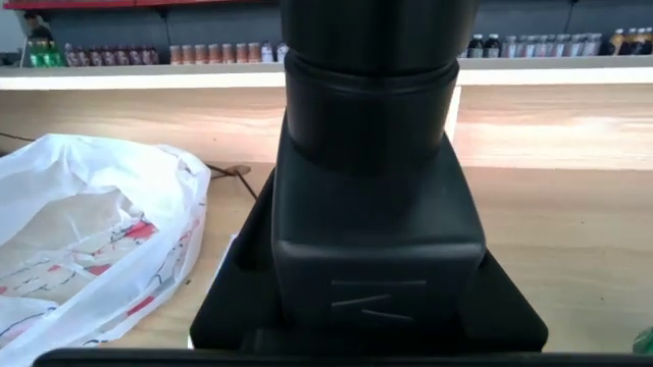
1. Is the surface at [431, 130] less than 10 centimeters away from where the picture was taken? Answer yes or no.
yes
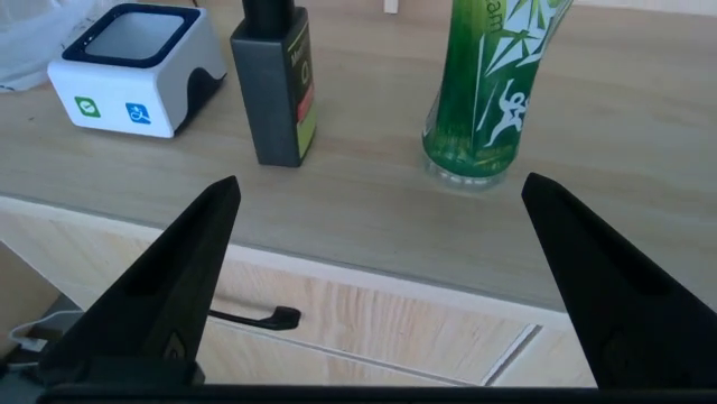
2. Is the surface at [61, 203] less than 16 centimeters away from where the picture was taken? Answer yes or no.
no
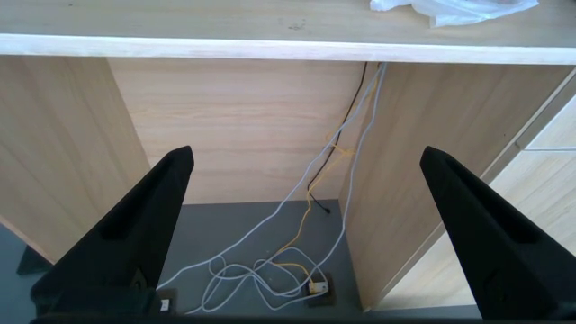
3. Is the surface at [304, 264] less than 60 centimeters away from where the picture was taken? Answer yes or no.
no
